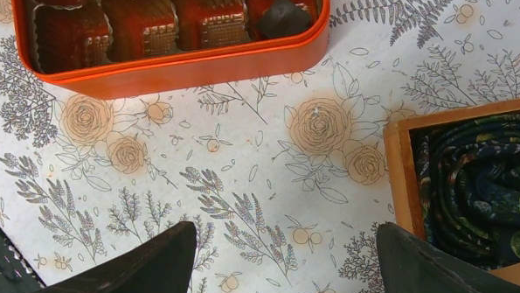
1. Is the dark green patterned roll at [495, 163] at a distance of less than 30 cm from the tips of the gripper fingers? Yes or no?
Yes
